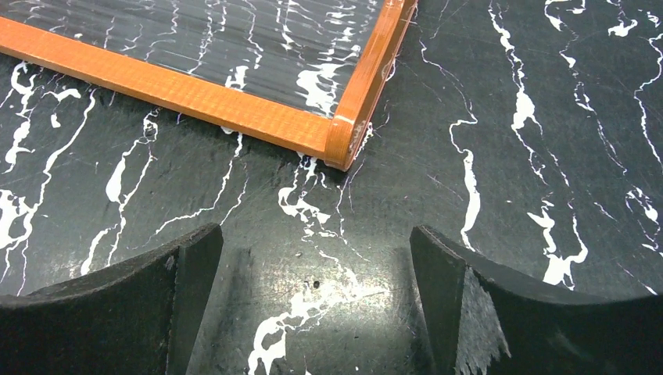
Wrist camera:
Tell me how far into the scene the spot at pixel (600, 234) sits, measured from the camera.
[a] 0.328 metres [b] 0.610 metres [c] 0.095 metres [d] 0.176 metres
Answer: [d] 0.176 metres
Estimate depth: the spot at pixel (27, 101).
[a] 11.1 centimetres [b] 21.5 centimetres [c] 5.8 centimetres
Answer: [b] 21.5 centimetres
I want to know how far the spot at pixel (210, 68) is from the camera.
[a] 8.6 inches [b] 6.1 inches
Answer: [a] 8.6 inches
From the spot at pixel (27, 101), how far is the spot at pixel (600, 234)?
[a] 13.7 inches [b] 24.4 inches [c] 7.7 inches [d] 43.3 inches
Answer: [a] 13.7 inches
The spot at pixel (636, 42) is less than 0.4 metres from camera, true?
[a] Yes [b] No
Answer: [a] Yes
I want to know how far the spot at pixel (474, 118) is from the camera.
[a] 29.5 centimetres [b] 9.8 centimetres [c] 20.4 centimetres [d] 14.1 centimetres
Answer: [c] 20.4 centimetres
